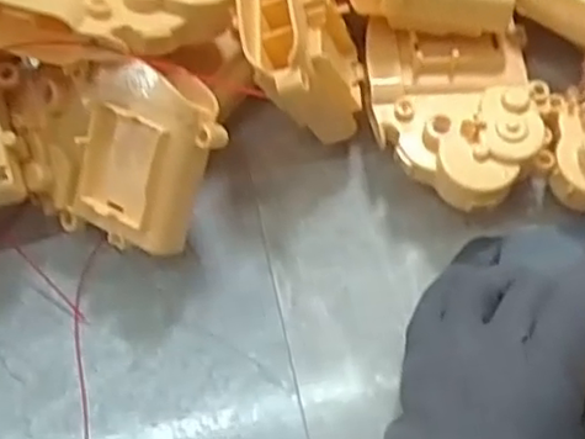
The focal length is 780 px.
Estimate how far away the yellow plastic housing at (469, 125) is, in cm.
33.3
